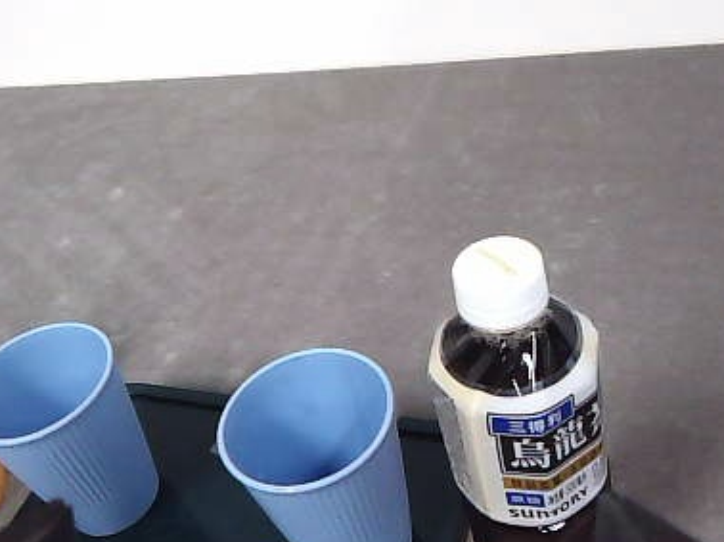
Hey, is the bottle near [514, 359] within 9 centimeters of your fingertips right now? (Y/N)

N

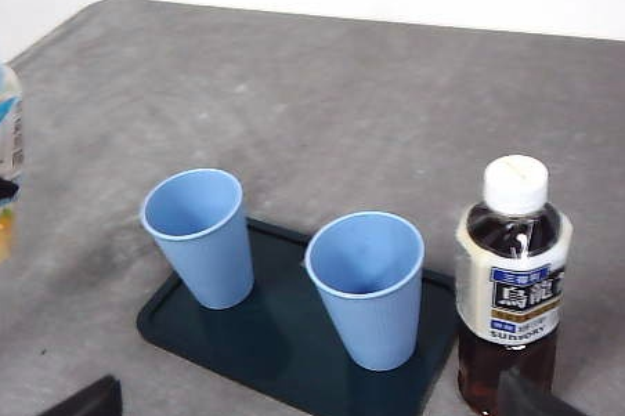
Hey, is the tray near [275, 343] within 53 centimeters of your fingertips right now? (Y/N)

Y

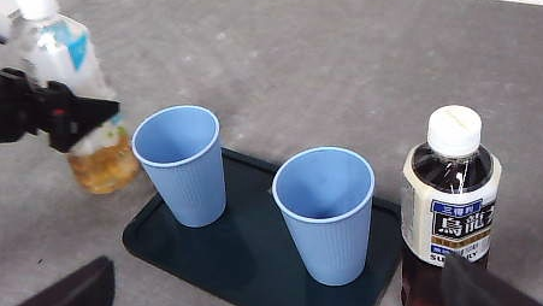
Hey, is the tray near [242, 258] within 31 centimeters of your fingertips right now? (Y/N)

N

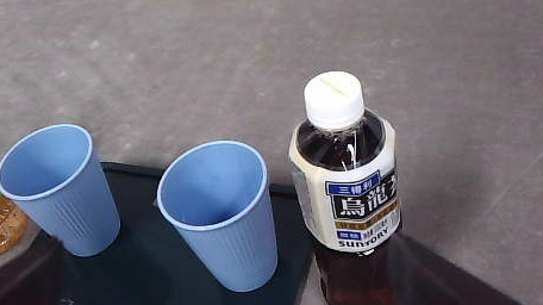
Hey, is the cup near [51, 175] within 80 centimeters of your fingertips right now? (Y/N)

Y

